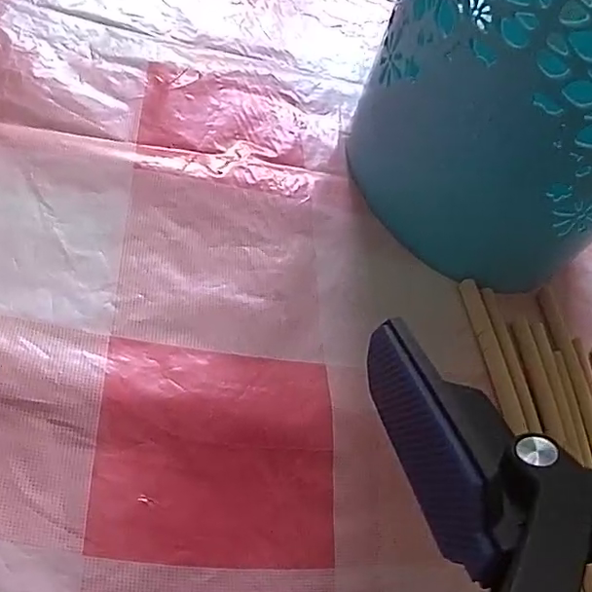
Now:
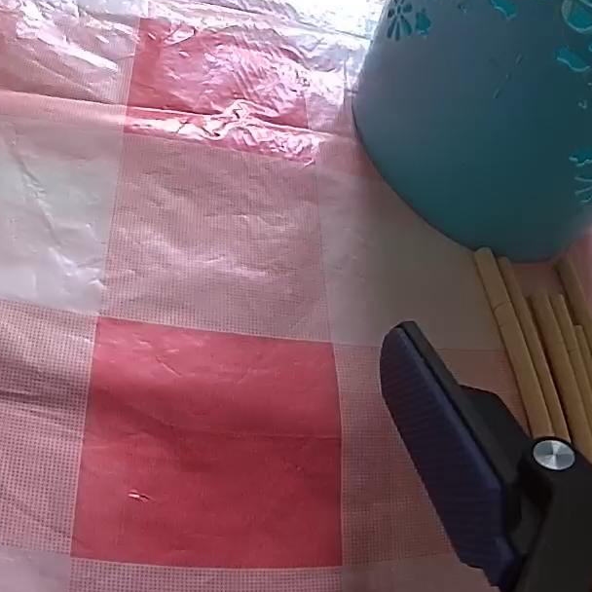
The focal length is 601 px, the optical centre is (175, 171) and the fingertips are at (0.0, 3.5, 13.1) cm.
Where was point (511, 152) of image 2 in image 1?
[492, 189]
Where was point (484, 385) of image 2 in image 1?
[468, 383]
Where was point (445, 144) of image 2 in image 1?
[431, 182]
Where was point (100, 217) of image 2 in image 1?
[112, 246]
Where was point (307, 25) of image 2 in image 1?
[304, 71]
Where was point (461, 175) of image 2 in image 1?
[445, 211]
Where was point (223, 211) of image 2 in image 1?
[225, 243]
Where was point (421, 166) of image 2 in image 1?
[409, 203]
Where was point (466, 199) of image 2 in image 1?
[451, 233]
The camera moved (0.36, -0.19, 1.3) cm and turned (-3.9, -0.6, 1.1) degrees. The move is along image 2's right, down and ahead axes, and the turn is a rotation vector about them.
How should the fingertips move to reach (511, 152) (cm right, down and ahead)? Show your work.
In image 1: (492, 189)
Lens distortion: too large to triangulate
Estimated depth ≈ 13.7 cm
Right of the camera ≈ 8.6 cm
Down from the camera ≈ -0.5 cm
Offset = (right, down, depth) - fingertips = (8.6, -0.5, 13.7) - (0.0, 3.5, 13.1) = (8.6, -4.0, 0.6) cm
Would closing now pinch that exact spot? no
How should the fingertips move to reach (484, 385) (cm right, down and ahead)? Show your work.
In image 1: (468, 383)
Lens distortion: too large to triangulate
Estimated depth ≈ 13.7 cm
Right of the camera ≈ 8.2 cm
Down from the camera ≈ 5.7 cm
Offset = (right, down, depth) - fingertips = (8.2, 5.7, 13.7) - (0.0, 3.5, 13.1) = (8.2, 2.2, 0.6) cm
Would closing now pinch that exact spot? no
